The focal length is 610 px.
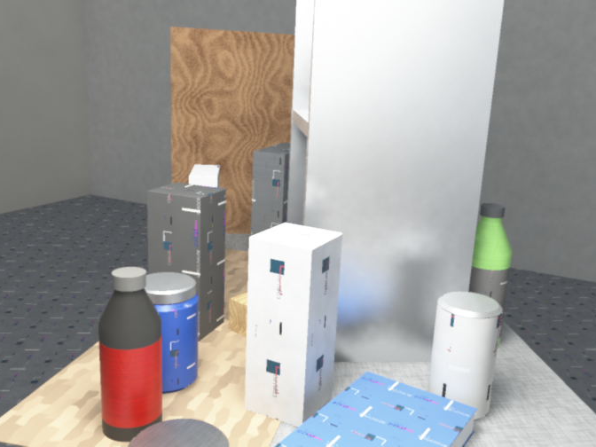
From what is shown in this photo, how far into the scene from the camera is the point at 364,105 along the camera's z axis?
2.196 feet

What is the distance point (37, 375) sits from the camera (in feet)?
7.286

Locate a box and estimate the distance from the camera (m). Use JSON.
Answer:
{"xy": [191, 243], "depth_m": 0.757}

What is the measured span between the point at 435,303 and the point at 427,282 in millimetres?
31

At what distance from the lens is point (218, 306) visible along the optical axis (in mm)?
823

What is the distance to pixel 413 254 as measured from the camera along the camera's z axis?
0.719 metres

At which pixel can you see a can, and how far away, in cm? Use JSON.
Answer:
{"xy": [466, 348], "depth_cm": 60.6}

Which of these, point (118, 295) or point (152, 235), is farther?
point (152, 235)

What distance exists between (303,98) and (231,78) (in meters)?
0.431

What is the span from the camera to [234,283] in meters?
0.997

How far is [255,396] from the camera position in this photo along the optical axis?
62.5 cm

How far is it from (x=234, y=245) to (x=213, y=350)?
463 mm

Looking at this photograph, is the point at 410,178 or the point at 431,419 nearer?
the point at 431,419

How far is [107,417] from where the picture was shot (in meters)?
0.574

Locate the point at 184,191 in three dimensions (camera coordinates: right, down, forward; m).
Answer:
(-0.141, -0.040, 0.769)

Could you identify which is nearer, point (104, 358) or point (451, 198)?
point (104, 358)

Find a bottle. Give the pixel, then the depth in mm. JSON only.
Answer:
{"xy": [129, 357], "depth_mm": 554}

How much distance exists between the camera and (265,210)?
42.33 inches

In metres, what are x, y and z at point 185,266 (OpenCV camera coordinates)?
(-0.139, 0.054, 0.767)

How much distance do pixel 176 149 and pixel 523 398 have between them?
0.877 meters
